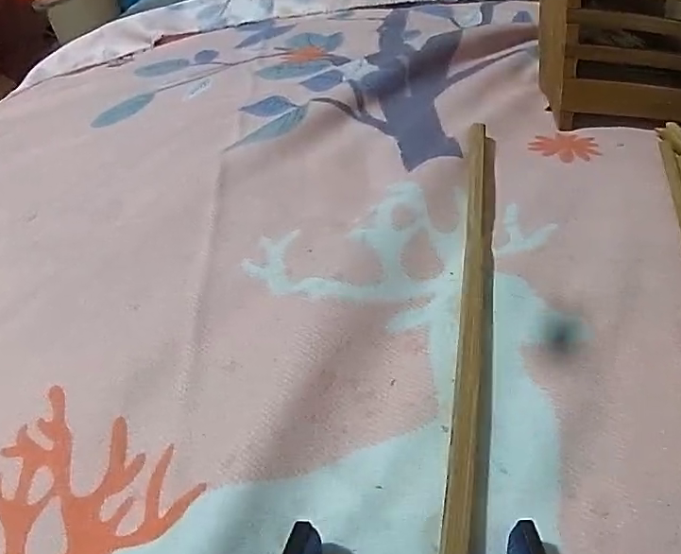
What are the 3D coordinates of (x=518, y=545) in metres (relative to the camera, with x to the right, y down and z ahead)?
(0.034, 0.052, 0.101)

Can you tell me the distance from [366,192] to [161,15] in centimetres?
36.0

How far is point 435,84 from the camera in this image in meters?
0.282

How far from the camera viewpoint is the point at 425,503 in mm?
124

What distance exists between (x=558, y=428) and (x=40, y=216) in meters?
0.239

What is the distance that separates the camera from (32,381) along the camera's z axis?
17.1cm

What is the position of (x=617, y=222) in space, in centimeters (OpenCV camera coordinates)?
(9.7, -2.2, 19.0)

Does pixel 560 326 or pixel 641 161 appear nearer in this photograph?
pixel 560 326

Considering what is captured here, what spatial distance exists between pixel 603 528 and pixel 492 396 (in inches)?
1.75

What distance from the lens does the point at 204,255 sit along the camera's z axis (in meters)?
0.201

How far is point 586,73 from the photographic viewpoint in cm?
23.4

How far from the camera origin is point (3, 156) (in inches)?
12.69

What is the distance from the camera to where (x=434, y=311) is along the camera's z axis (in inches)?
6.57

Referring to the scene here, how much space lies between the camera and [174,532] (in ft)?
0.413

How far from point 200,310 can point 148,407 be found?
0.123 ft

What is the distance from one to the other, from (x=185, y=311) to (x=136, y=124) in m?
0.167

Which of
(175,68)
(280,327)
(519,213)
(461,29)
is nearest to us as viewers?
(280,327)

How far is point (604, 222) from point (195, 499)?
0.522 feet

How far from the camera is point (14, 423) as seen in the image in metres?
0.159

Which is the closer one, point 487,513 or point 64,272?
point 487,513

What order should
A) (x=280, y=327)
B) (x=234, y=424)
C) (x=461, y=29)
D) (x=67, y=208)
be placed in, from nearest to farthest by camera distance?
(x=234, y=424) < (x=280, y=327) < (x=67, y=208) < (x=461, y=29)

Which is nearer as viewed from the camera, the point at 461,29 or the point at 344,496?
the point at 344,496

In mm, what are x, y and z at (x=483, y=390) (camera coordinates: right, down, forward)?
(37, 29, 145)
